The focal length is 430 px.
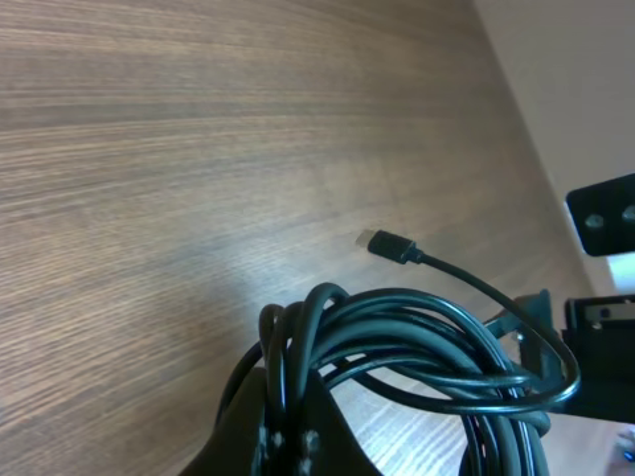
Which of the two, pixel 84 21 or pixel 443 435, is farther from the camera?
pixel 443 435

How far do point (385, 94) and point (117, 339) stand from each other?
40.3cm

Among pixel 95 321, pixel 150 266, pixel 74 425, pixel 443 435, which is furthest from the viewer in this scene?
pixel 443 435

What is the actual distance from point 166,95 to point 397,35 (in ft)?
1.243

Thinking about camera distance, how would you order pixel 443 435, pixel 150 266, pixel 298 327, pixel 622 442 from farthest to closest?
pixel 622 442 → pixel 443 435 → pixel 150 266 → pixel 298 327

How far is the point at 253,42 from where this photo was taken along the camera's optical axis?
0.385 meters

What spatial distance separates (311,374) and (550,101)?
81.8 cm

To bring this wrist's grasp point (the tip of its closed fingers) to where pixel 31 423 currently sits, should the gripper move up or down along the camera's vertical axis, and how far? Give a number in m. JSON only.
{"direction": "down", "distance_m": 0.058}

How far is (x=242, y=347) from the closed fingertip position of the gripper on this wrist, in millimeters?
207

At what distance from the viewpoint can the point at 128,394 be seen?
0.772 feet

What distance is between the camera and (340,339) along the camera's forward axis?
4.24 inches

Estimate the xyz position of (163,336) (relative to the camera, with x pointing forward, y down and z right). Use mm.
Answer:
(258, 61, -95)

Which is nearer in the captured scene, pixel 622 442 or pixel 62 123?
pixel 62 123

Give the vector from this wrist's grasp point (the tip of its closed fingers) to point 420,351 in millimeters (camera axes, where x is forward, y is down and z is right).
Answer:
(20, -4, 35)

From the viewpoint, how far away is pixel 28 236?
22.3 centimetres

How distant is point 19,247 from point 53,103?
0.307 ft

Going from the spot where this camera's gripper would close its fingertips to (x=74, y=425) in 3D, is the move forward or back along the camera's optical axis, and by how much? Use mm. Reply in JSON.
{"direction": "forward", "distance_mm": 119}

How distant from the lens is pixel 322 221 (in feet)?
1.245

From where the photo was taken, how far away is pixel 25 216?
0.736 ft

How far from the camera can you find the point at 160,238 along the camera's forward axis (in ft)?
0.898

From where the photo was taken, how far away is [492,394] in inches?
4.53

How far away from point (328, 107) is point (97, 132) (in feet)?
0.768

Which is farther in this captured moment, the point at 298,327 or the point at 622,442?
the point at 622,442

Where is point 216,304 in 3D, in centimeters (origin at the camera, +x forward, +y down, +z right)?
(28.8, 4.6, -6.9)

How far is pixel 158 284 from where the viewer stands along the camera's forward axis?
265 mm

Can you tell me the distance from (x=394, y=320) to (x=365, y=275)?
0.937ft

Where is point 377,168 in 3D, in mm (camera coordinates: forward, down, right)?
(458, -73, 62)
